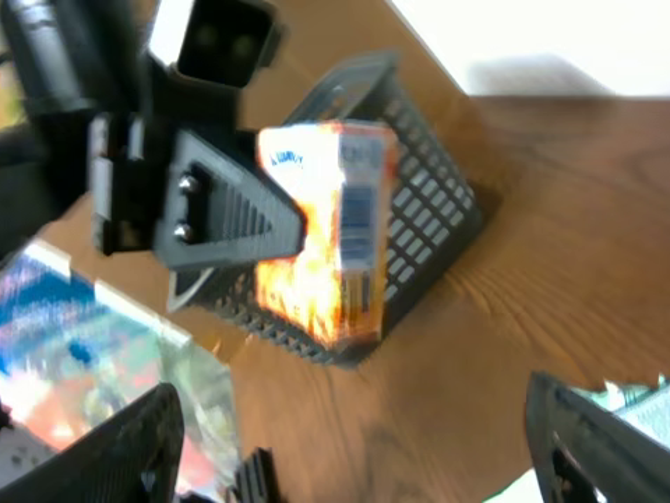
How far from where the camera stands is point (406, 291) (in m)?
0.658

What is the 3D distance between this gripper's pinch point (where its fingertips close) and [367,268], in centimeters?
6.3

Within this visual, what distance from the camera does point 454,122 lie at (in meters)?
0.951

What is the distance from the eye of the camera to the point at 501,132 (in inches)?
31.15

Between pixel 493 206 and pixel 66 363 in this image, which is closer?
pixel 493 206

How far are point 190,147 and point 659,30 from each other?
0.559 metres

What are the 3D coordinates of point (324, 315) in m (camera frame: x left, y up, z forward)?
(0.003, -0.021, 0.148)

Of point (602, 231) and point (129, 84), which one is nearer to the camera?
point (129, 84)

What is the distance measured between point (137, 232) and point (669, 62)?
1.995 feet

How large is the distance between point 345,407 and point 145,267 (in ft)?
1.843

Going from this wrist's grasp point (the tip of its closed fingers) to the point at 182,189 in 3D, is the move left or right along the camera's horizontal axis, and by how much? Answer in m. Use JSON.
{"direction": "left", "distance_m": 0.064}

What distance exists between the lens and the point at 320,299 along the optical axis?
15.0cm

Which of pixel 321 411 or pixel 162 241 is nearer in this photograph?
pixel 162 241

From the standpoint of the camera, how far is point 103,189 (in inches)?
7.66

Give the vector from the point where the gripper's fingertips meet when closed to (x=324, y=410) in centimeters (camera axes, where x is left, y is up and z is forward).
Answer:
(1.7, -20.5, 58.9)

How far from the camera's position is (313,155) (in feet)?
0.504

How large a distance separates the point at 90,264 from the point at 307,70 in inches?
23.54

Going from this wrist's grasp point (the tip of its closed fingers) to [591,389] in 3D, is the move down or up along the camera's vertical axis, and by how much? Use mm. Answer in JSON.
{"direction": "down", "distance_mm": 92}

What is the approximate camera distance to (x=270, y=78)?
2.920 ft

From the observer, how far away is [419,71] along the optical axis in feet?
3.159

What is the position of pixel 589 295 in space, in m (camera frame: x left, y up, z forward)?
(-0.268, -0.046, 0.469)

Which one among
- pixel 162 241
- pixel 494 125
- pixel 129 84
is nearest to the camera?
pixel 162 241

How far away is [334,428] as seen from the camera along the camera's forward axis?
643mm

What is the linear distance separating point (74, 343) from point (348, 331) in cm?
102.7

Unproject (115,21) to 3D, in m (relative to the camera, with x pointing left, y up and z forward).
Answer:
(0.115, 0.120, 0.236)

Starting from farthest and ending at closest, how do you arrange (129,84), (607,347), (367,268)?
(607,347)
(129,84)
(367,268)

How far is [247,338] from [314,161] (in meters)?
0.970
